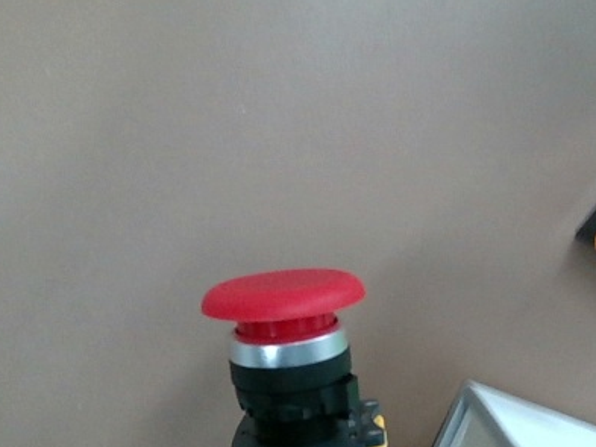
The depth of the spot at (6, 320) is 44.3 centimetres.
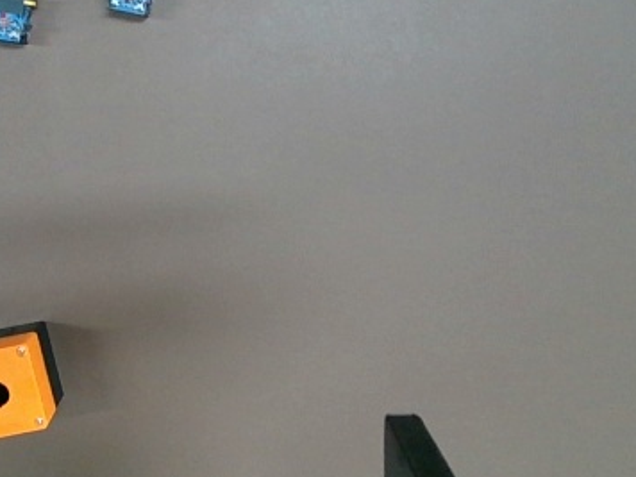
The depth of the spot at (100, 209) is 61.5 centimetres.
